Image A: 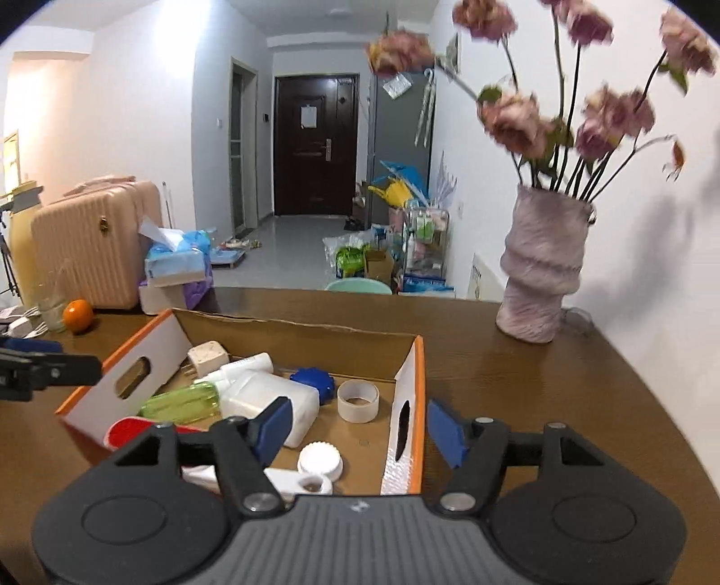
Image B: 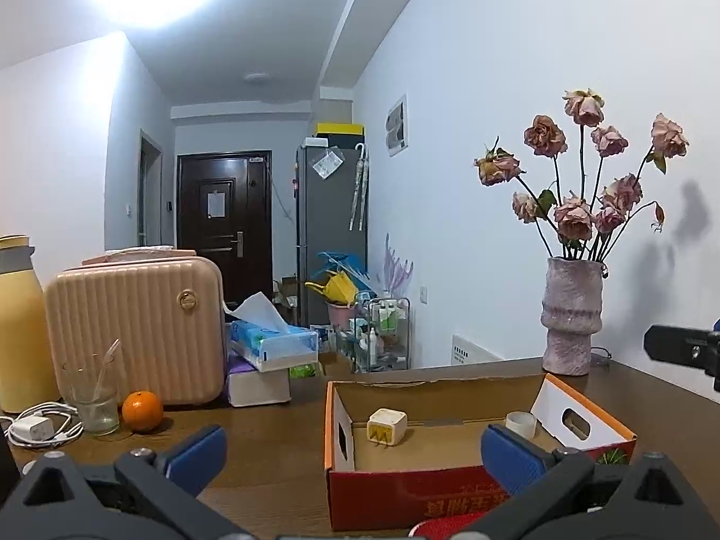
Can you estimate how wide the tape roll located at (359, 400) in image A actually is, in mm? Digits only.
43
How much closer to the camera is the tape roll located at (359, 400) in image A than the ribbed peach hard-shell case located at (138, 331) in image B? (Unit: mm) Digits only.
192
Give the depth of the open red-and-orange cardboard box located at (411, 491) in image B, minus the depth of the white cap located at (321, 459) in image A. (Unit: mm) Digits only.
53
